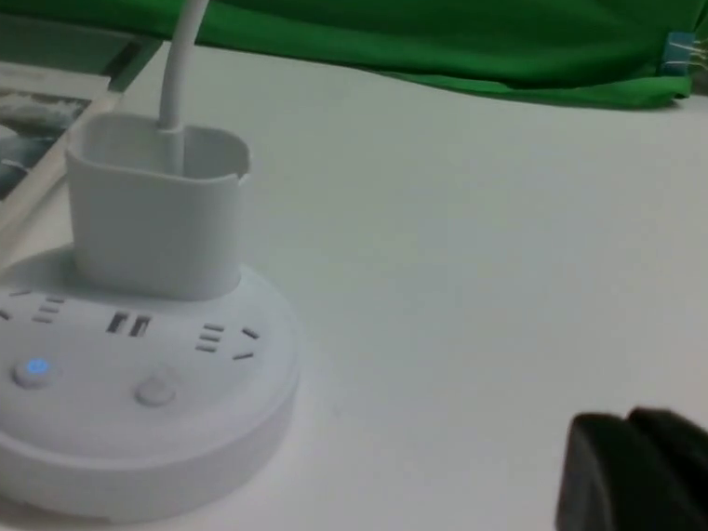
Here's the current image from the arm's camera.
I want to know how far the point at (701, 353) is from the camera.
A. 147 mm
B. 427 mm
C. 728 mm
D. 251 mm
B.
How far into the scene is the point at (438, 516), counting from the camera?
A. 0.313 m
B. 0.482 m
A.
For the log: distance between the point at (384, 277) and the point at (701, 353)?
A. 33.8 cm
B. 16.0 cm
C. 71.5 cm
B.
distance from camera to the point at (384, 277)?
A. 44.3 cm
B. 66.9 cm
A.
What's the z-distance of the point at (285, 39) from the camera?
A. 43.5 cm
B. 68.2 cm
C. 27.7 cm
B.
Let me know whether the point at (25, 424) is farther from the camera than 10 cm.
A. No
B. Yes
B.
